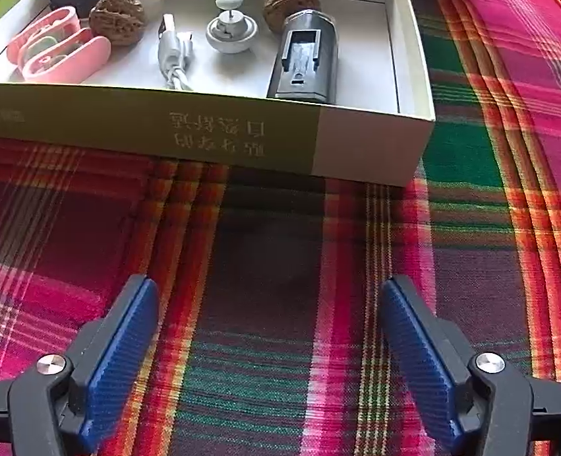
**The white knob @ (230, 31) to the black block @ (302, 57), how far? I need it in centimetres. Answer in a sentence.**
Taking depth into account, the white knob @ (230, 31) and the black block @ (302, 57) are 4.5 centimetres apart.

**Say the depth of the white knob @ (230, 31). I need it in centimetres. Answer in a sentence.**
The depth of the white knob @ (230, 31) is 17.4 centimetres.

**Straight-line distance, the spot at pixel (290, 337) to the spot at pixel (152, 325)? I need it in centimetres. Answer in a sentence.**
As the crow flies, the spot at pixel (290, 337) to the spot at pixel (152, 325) is 4.1 centimetres.

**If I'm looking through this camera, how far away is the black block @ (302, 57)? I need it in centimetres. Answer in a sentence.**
From the lens, the black block @ (302, 57) is about 15.4 centimetres away.

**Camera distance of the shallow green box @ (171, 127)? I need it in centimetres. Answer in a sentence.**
From the look of it, the shallow green box @ (171, 127) is 13.4 centimetres from the camera.

